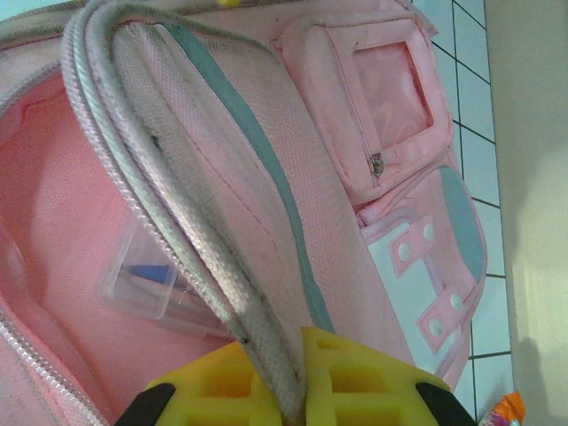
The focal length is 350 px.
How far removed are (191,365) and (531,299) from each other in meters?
0.559

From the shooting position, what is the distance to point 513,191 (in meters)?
0.525

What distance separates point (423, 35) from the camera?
27.8 centimetres

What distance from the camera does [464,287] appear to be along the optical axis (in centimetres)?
27.5

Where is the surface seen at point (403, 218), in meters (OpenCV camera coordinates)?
(0.081, 0.001, 0.237)

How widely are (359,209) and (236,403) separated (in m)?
0.168

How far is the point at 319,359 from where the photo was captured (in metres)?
0.071

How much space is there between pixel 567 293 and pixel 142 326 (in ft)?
1.786

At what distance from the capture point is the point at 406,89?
0.855 ft

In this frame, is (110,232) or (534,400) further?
(534,400)

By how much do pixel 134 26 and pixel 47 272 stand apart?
0.075m

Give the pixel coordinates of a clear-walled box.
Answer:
[142, 282]

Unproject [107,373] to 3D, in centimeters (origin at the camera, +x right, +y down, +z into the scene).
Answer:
(-5.5, 4.9, 10.8)

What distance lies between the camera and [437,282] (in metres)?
0.251

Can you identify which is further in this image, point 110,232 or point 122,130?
point 110,232

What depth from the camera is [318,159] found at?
163mm

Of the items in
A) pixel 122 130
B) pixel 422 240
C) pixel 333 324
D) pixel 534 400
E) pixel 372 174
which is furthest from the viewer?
pixel 534 400

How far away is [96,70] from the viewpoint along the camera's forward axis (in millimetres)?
66
